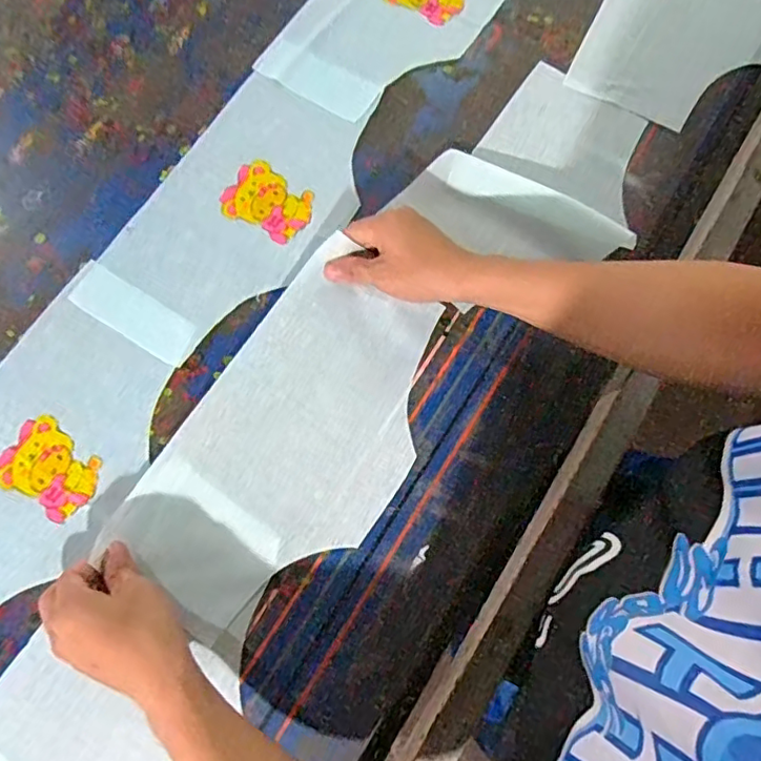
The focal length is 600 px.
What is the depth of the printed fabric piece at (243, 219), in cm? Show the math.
Opposite edges: (376, 93), (151, 356)
Physical span ≈ 33.4 cm
Apparent span = sqrt((376 - 151)^2 + (356 - 93)^2) = 346 px
Distance = focal length * physical span / apparent span = 600 * 33.4 / 346 = 57.9 cm
